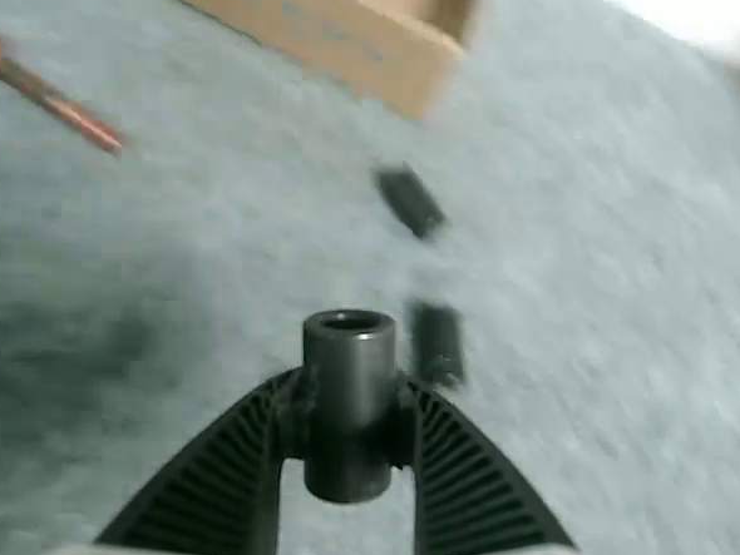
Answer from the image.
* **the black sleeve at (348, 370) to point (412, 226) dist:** 17.0 centimeters.
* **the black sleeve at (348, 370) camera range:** 11.0 centimeters.
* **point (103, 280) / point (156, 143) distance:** 7.1 centimeters.
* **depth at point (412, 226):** 27.2 centimeters.
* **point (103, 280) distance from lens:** 22.4 centimeters.
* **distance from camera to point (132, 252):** 23.2 centimeters.
